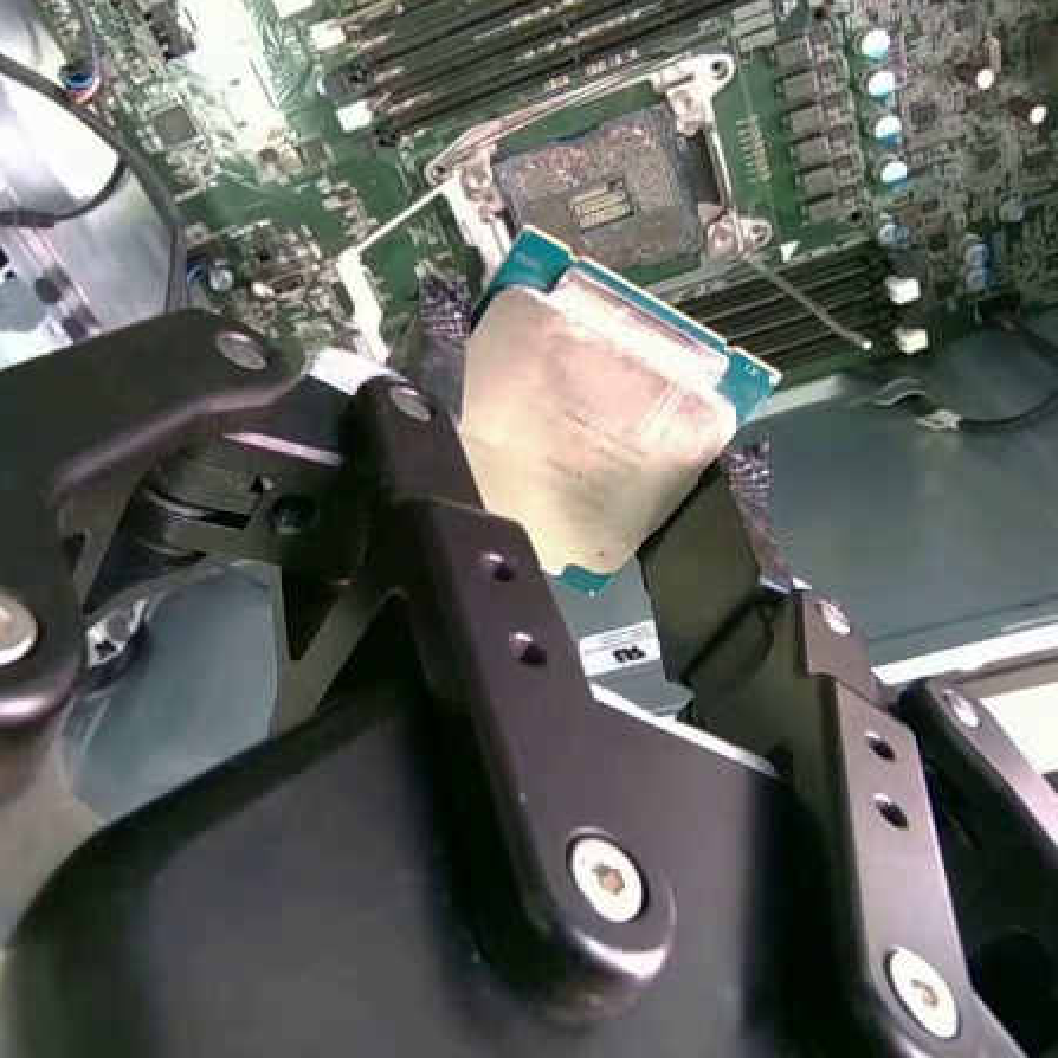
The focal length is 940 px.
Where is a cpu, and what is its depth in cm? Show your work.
Location: (609, 439)
Endpoints: (464, 351), (691, 488)
Size in pixels = √((691 − 464)² + (488 − 351)²) = 265 px
Physical size ≈ 4.0 cm
Distance = focal length × physical size / size in pixels = 940 × 4.0 / 265 = 14.2 cm
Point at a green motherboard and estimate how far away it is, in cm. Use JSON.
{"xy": [261, 157], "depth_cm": 30.8}
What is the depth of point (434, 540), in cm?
8.7
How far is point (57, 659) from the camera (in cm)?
6.4
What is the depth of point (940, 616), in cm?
24.5
